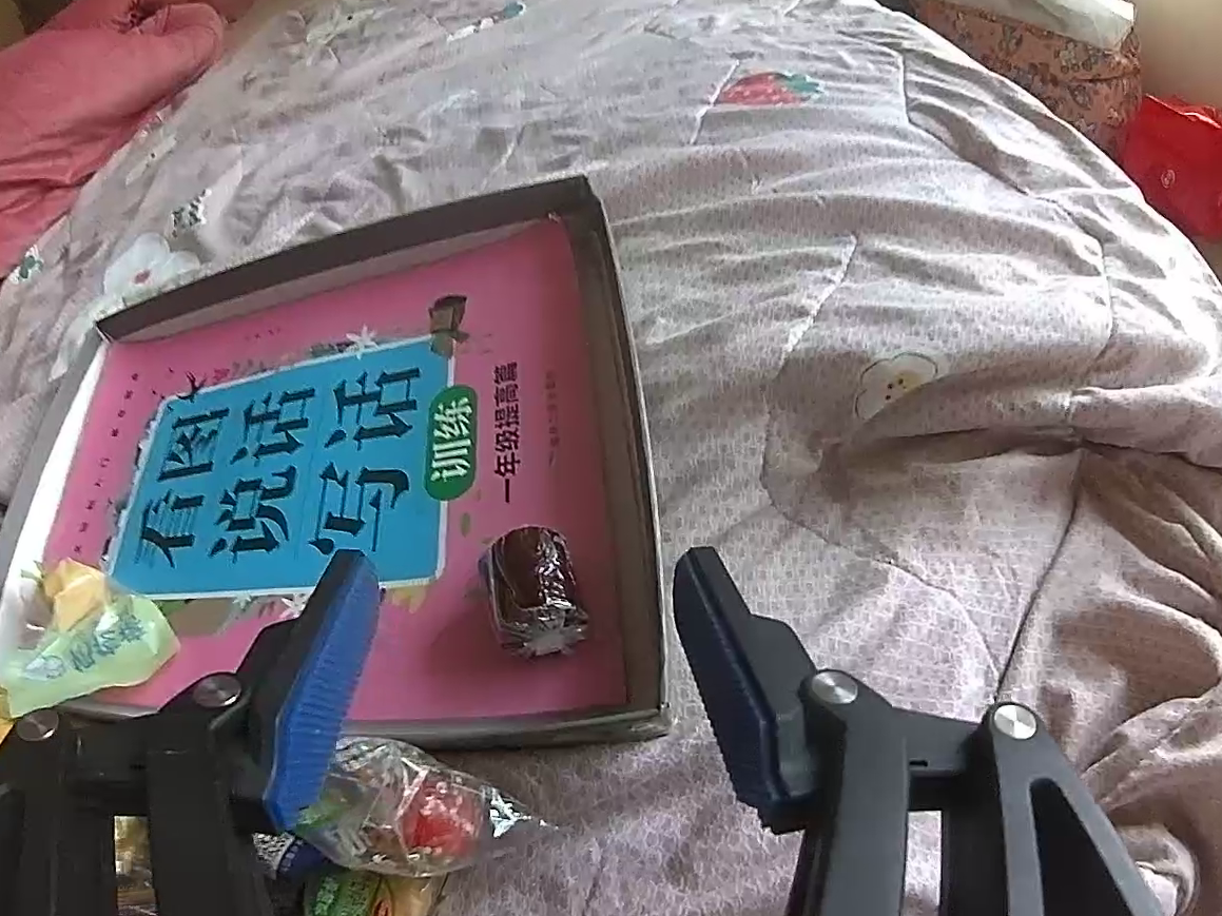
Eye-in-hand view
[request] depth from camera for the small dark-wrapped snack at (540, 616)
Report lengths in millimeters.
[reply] 162 millimeters
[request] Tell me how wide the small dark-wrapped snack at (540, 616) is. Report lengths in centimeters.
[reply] 2.4 centimeters
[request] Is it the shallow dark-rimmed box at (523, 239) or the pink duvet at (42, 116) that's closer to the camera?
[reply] the shallow dark-rimmed box
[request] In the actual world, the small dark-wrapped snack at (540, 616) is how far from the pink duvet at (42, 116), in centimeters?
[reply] 82.9 centimeters
